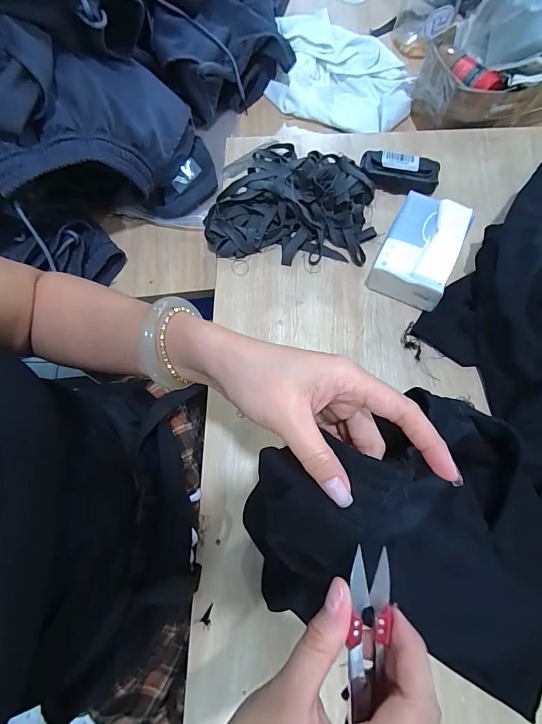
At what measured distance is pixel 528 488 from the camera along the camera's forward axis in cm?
39.3

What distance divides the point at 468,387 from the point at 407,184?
285 millimetres

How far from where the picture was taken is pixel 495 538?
367 millimetres

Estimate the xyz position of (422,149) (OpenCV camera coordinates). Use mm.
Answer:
(219, -306, 543)

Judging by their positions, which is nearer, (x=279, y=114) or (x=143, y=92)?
(x=143, y=92)

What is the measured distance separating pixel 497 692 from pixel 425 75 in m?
0.77

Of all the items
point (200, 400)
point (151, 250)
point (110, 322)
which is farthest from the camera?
point (151, 250)

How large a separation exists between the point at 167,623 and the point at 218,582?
0.206 ft

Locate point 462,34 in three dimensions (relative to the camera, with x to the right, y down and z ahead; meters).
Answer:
(0.284, -0.485, 0.556)

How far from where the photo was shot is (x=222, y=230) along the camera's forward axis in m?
0.52

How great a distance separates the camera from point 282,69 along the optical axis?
2.030 feet

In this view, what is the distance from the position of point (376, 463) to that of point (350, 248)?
36.1 centimetres

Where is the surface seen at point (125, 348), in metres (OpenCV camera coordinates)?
(-0.111, -0.010, 0.285)

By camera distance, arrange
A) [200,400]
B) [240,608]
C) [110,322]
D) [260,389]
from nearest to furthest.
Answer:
[260,389], [110,322], [240,608], [200,400]

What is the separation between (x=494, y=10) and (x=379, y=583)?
0.72m

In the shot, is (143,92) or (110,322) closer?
(110,322)

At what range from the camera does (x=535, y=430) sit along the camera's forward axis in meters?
0.39

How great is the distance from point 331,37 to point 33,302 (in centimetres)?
67.3

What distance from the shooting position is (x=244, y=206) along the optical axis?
20.21 inches

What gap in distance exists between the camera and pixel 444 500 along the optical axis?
0.35m

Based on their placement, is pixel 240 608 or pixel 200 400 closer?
pixel 240 608

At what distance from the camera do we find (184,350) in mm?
251

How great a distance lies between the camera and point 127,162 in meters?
0.47
